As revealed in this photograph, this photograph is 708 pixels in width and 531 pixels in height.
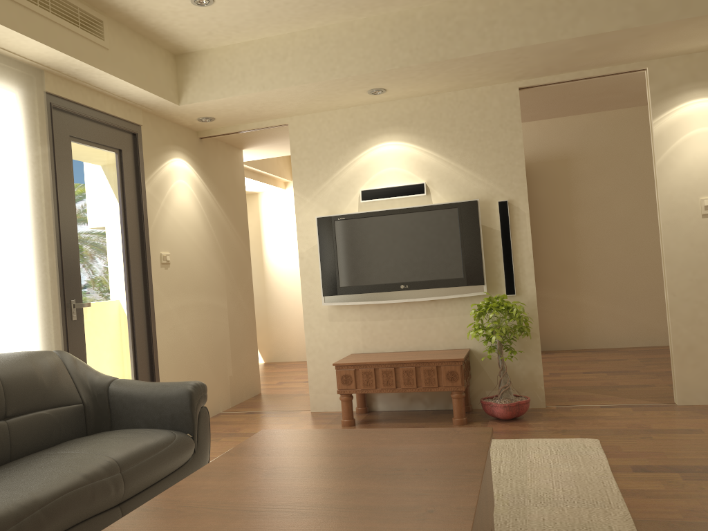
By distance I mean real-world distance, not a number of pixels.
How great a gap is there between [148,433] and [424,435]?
144cm

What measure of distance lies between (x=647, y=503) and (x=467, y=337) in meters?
2.00

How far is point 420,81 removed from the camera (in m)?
4.70

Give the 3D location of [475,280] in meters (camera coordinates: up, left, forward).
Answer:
(-0.12, -0.96, 4.87)

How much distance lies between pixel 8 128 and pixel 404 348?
3.26 meters

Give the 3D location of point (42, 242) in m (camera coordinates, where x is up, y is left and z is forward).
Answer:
(0.14, 1.88, 3.71)

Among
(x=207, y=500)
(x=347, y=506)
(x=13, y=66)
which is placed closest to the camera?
(x=347, y=506)

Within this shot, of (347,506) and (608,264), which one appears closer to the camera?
(347,506)

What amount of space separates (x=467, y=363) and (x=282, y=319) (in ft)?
15.0

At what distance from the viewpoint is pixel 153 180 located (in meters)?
4.92

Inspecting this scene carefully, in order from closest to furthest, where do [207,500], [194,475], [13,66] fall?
[207,500] < [194,475] < [13,66]

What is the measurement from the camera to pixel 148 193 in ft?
15.9

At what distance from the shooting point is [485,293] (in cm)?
485

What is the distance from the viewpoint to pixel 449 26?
425 centimetres

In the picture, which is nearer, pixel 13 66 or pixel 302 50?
pixel 13 66

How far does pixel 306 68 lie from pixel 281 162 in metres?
4.05

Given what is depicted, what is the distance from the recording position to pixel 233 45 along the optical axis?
4693 mm

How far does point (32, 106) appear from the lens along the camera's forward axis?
12.2ft

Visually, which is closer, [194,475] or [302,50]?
[194,475]

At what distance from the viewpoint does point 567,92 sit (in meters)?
5.32

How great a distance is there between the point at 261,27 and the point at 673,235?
11.2 feet

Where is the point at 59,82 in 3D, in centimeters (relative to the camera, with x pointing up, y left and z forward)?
(118, 190, 396)

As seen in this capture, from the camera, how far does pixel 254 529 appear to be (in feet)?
5.50
